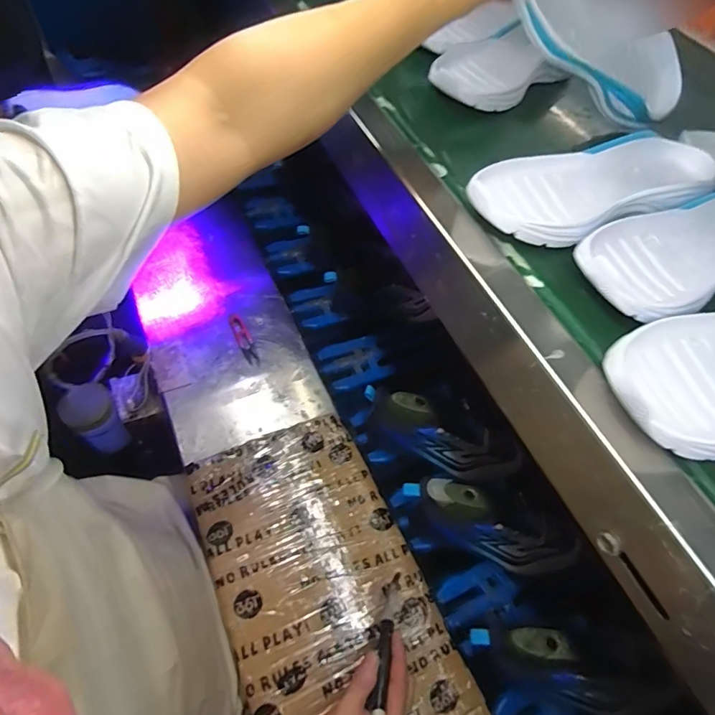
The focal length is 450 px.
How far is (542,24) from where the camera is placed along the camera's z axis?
0.442 metres

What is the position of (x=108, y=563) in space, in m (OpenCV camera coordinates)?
(-0.165, 0.136, 0.295)

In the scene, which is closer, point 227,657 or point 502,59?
point 227,657

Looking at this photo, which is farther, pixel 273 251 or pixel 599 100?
pixel 273 251

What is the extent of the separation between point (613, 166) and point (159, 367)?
65.0 centimetres

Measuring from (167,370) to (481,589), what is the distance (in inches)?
22.04

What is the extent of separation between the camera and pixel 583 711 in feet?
1.787

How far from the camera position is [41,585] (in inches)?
8.17

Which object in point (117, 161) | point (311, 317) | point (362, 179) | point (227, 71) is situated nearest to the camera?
point (117, 161)

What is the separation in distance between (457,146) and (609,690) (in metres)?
0.721

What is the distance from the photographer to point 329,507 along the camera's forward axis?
1.986ft

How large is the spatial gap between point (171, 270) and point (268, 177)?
34.7cm

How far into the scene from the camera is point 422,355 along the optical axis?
2.711 ft

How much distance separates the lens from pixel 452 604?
1.972 feet

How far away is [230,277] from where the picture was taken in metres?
0.811

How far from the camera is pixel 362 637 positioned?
53.2 centimetres

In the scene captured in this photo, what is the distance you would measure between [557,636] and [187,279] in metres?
0.757

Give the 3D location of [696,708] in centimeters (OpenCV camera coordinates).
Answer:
(42.5, 44.0, 55.8)

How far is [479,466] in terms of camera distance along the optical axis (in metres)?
0.681

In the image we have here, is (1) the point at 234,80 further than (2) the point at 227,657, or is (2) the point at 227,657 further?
(2) the point at 227,657

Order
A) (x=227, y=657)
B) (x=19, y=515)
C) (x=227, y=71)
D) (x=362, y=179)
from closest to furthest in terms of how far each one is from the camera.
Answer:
(x=19, y=515) → (x=227, y=71) → (x=227, y=657) → (x=362, y=179)

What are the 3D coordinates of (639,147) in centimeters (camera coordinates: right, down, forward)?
(28.1, -21.0, 44.4)

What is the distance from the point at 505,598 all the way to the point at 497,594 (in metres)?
0.012
